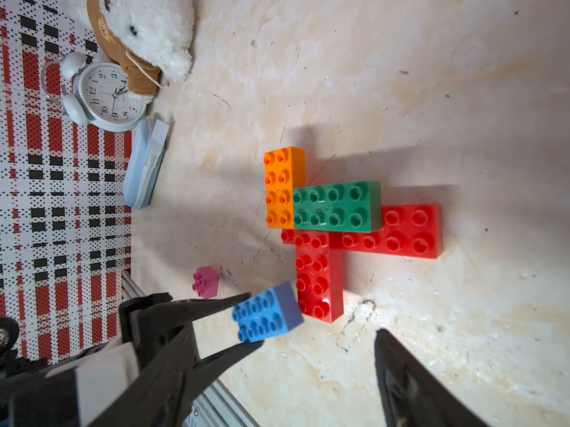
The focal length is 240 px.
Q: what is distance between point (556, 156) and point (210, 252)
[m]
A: 0.350m
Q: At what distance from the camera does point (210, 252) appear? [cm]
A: 35.5cm
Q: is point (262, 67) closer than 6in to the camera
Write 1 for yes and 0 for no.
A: 0
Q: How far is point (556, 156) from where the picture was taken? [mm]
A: 127mm
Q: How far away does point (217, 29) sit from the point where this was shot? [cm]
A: 31.8cm
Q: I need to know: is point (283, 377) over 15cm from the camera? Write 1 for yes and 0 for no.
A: 1
